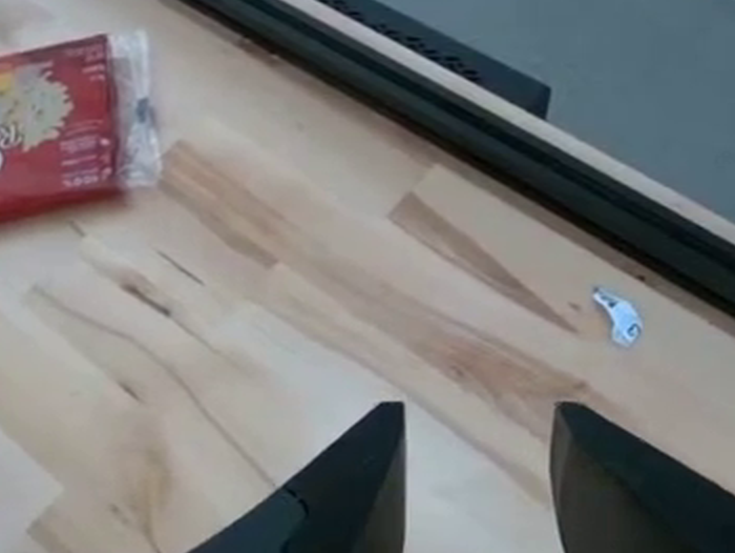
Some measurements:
remaining TCP advance to the small white scrap @ x=626, y=322 (metres)? Leave out the unit. 0.183
Side of the small white scrap @ x=626, y=322 with respect to the end effector: left or right? right
